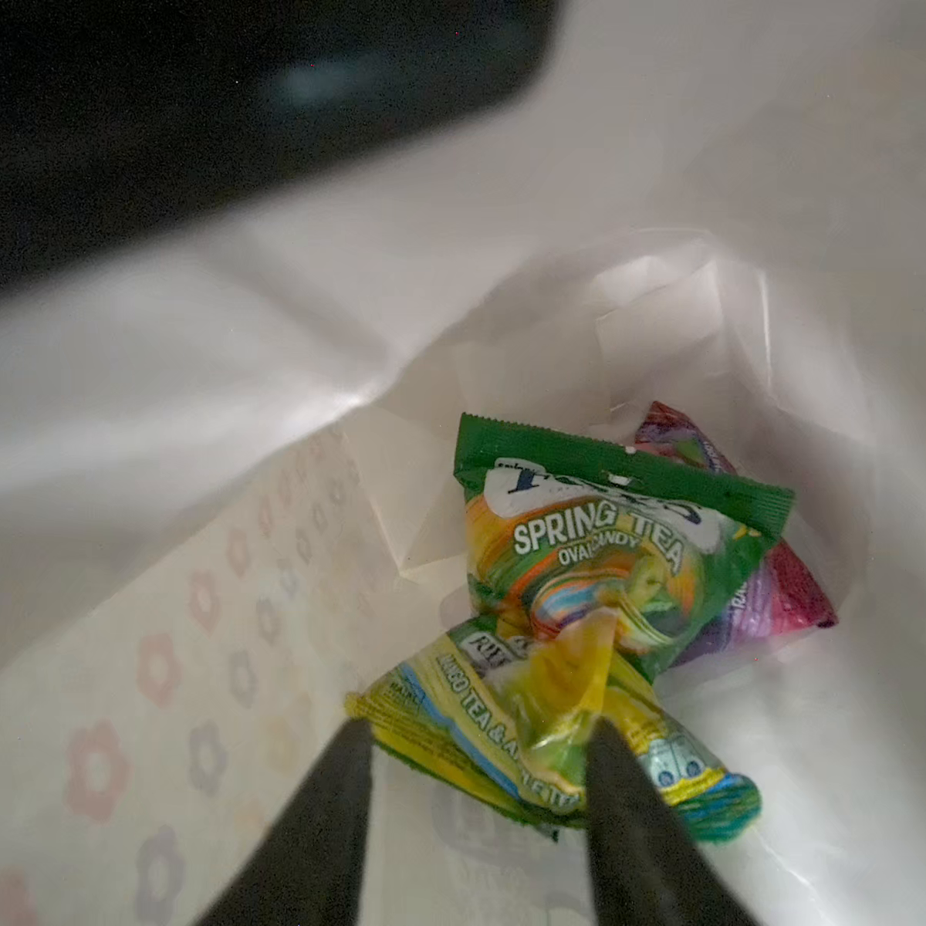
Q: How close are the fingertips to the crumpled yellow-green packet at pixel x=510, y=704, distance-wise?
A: approx. 2.6 inches
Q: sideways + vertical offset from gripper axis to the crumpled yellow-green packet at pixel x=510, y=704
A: 0.4 inches to the right / 1.8 inches down
